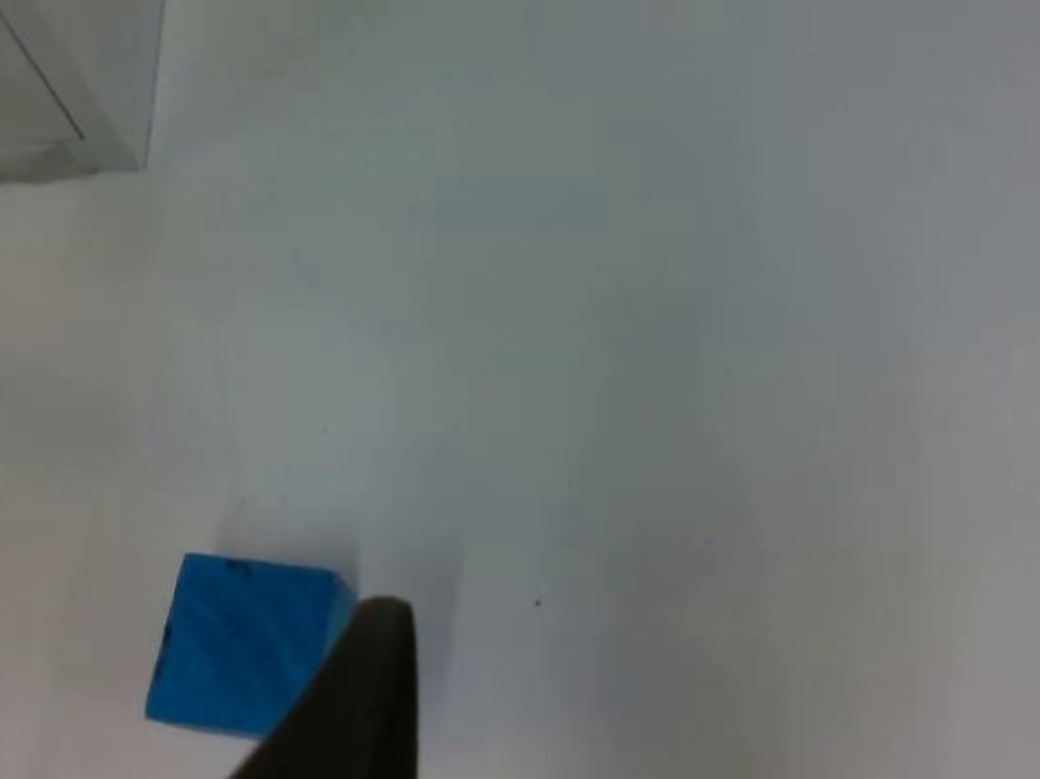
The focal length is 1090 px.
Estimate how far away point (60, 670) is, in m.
0.38
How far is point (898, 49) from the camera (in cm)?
46.0
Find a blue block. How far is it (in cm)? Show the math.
Position in the image: (254, 626)
Edges: (230, 732), (273, 563)
Size in the image = √((273 − 230)² + (732 − 563)²) = 174 px
Physical size ≈ 5.0 cm
Depth = focal length × physical size / size in the image = 1090 × 5.0 / 174 = 31.3 cm
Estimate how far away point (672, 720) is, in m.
0.36
